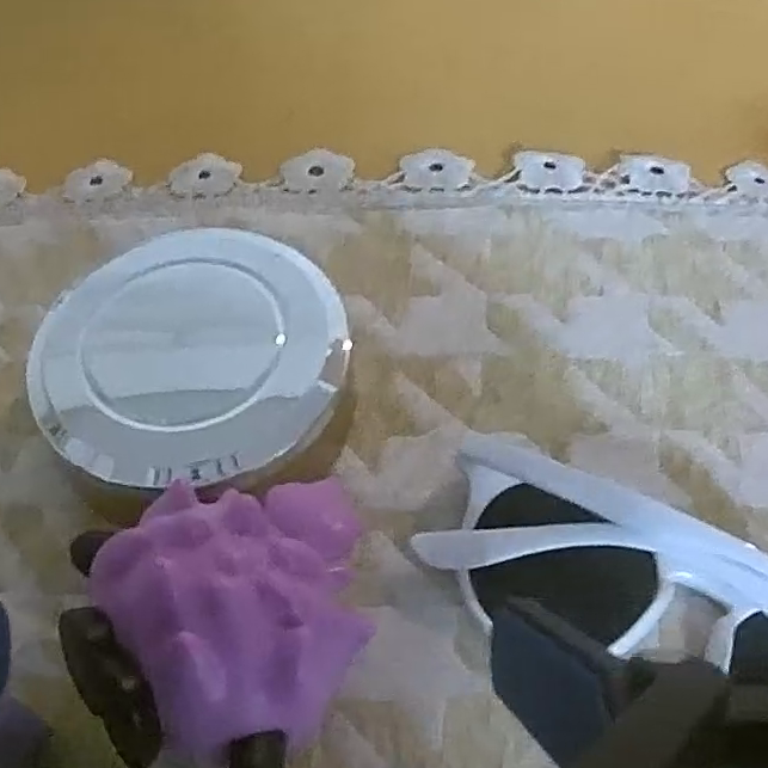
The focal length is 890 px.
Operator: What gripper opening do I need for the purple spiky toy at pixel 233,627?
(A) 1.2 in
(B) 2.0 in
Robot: B
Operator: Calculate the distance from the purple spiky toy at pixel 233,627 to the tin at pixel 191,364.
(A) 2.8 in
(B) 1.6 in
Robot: A
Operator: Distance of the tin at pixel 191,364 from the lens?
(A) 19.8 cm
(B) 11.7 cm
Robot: A
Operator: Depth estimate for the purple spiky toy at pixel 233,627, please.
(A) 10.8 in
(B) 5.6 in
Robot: B
